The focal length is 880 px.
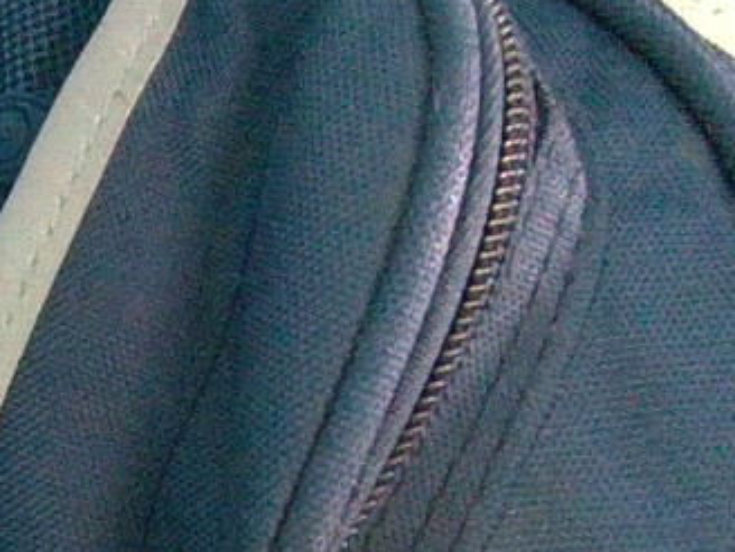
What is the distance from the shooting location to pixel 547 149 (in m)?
0.104

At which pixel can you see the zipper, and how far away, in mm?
(473, 277), 93 mm

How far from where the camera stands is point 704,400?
0.361 feet

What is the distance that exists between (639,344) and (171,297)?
0.057 metres

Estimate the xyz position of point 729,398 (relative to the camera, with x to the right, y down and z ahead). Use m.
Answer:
(0.043, 0.015, 0.111)

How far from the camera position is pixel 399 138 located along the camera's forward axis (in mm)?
94

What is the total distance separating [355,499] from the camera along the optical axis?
3.23 inches

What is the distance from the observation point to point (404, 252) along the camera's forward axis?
8.8 centimetres

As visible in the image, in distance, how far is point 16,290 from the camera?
10.4 cm

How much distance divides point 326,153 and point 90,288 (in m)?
0.035

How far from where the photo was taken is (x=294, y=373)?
86 mm

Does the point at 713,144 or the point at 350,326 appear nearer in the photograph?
the point at 350,326

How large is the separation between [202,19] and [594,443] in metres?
0.071

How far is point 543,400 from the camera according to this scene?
103 millimetres

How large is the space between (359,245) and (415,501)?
2.9 cm

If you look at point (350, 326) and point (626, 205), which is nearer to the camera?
point (350, 326)

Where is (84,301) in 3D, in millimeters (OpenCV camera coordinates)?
(-35, 3, 105)
